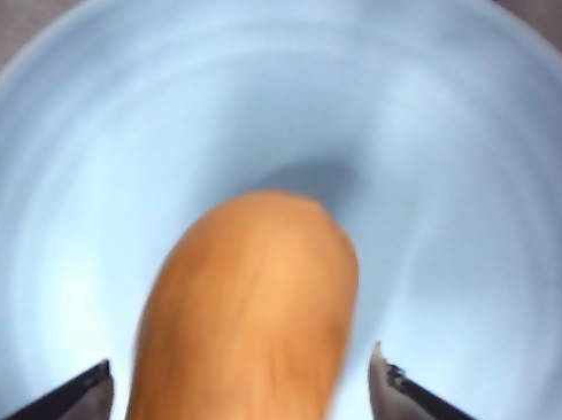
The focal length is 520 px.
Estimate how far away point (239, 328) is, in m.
0.111
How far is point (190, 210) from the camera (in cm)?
15.7
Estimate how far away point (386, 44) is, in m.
0.137
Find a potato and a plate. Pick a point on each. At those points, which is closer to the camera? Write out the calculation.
Potato: at (243, 335), depth ≈ 11.1 cm
Plate: at (426, 117), depth ≈ 14.6 cm
Comparison: 11.1 < 14.6
Closer: potato
